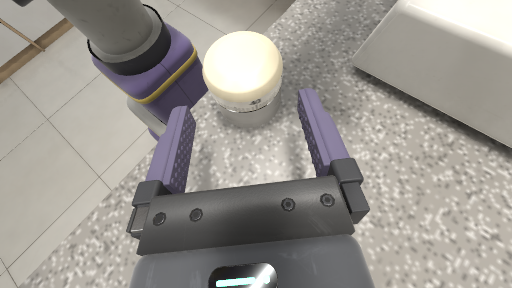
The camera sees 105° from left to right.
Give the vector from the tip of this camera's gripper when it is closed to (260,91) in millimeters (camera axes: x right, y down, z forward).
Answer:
(11, -13, 11)

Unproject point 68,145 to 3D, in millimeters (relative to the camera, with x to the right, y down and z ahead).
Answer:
(-1152, 9, 1208)

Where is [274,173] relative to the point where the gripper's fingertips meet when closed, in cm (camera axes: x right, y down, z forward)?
(2.4, 5.0, 4.6)

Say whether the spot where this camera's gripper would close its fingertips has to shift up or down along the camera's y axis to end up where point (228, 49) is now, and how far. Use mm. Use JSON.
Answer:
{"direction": "up", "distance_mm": 45}

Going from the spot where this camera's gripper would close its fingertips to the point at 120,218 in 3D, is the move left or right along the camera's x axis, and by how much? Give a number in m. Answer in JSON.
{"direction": "left", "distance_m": 0.112}

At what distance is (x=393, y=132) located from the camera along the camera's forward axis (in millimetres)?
177

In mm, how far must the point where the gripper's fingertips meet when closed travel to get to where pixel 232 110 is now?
31

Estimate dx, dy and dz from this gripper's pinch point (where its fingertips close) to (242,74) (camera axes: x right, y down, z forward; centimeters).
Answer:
(-0.2, -2.4, 0.8)

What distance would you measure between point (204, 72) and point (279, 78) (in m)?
0.055

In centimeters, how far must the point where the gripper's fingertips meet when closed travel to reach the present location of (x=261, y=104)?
2.7

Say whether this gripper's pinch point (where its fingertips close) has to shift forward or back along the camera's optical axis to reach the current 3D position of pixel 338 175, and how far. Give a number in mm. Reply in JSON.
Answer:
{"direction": "back", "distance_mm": 48}

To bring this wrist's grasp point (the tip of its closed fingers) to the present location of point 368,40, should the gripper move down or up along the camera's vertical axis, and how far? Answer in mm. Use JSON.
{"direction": "up", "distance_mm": 62}

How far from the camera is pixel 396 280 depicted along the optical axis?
5.59 inches

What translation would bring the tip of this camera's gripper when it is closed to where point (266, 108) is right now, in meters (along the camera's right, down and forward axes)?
(0.016, -0.005, 0.034)

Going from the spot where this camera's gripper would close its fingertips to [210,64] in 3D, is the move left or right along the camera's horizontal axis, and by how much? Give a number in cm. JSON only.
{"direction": "left", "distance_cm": 2.5}

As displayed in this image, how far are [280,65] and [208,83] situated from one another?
0.178 feet

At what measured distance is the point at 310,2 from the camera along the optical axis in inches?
9.27

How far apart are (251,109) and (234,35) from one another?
0.186ft

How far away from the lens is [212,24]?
1.426 m

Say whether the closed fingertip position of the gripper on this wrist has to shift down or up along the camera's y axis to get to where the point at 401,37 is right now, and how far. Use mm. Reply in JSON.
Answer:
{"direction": "up", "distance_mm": 54}
